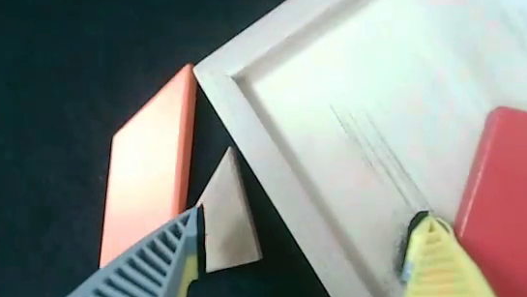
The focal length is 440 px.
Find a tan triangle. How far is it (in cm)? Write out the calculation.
Pixel: (226, 219)
Edge pixels: (213, 175), (234, 266)
Span in pixels = √((234 - 213)² + (266 - 175)²) = 93 px
Real span ≈ 2.8 cm
Distance from the camera = focal length · real span / span in pixels = 440 · 2.8 / 93 = 13.2 cm
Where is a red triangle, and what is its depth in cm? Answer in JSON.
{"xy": [507, 208], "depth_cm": 11.0}
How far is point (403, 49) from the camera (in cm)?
12.6
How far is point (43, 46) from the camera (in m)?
0.164
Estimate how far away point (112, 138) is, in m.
0.152
